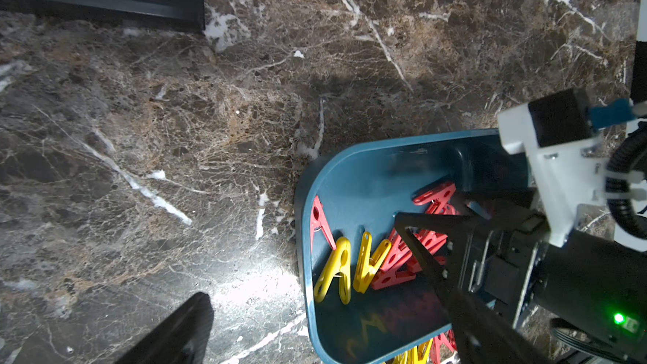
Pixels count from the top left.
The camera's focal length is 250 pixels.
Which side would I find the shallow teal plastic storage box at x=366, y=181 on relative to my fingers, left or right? Right.
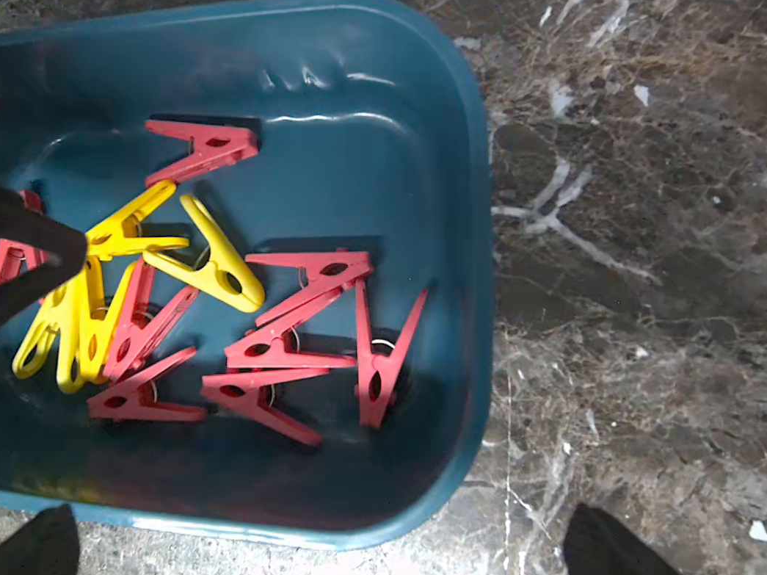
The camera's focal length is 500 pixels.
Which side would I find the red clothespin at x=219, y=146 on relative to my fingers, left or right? Left.
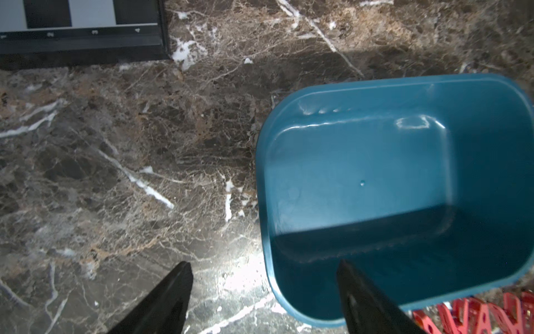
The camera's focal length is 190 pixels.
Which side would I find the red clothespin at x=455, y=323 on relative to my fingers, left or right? Right.
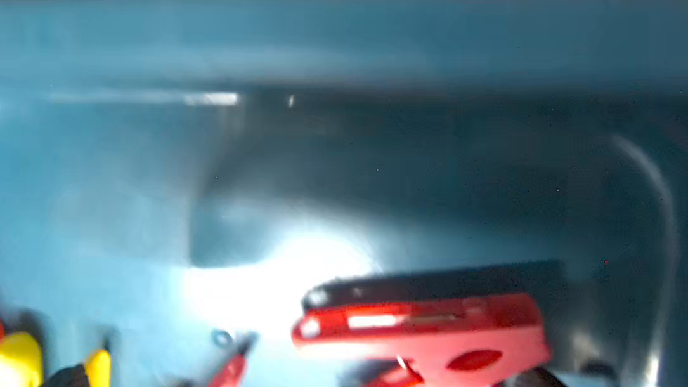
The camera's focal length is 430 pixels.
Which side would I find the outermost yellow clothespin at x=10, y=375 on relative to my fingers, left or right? Left.
